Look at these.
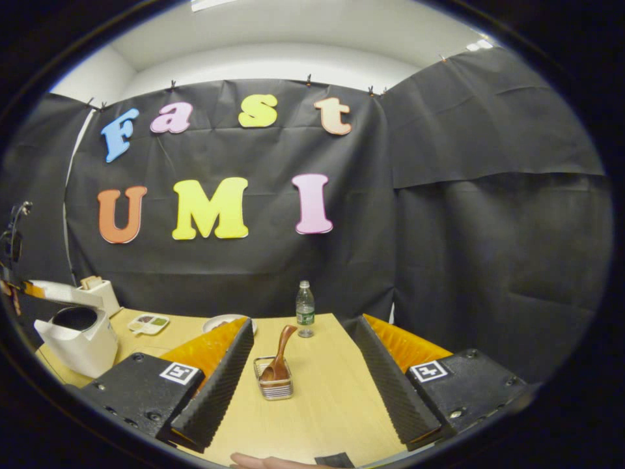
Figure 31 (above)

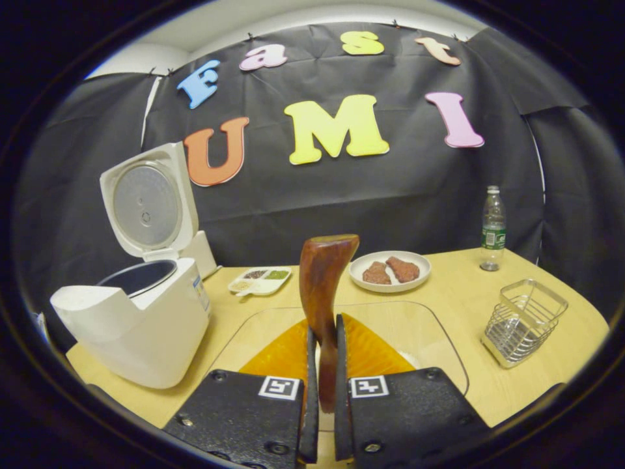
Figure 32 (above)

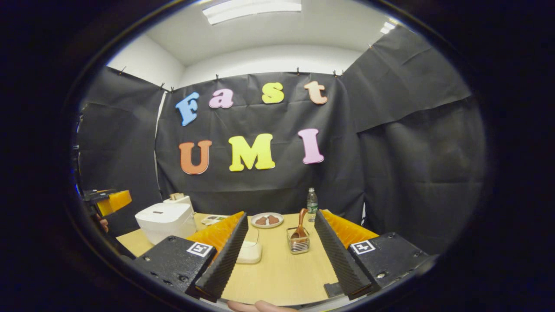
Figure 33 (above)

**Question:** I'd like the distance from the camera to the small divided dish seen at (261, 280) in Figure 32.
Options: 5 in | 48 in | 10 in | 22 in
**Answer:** 22 in

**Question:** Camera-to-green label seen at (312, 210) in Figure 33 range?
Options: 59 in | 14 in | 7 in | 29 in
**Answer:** 29 in

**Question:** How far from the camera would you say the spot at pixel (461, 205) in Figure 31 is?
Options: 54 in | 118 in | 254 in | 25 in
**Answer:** 25 in

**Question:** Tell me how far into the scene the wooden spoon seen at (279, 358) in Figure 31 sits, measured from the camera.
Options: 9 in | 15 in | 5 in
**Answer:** 15 in

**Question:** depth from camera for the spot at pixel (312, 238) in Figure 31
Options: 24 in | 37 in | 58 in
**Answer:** 37 in

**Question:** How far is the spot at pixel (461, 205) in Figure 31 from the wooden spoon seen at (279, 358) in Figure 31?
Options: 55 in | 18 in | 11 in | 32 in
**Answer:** 32 in

